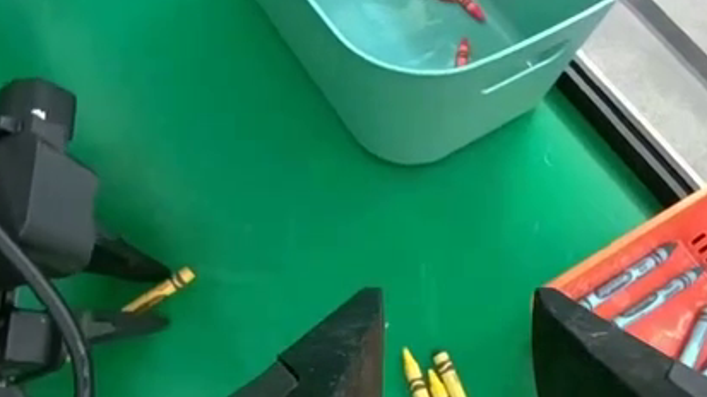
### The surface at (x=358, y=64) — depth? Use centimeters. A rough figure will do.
27 centimeters.

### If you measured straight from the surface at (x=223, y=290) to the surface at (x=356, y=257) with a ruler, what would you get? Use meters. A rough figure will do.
0.08 meters.

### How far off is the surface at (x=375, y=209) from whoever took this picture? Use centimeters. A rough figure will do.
36 centimeters.

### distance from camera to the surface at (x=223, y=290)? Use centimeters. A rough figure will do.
33 centimeters.

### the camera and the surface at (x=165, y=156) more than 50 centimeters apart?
Nope.

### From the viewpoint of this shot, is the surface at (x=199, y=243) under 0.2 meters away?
Nope.

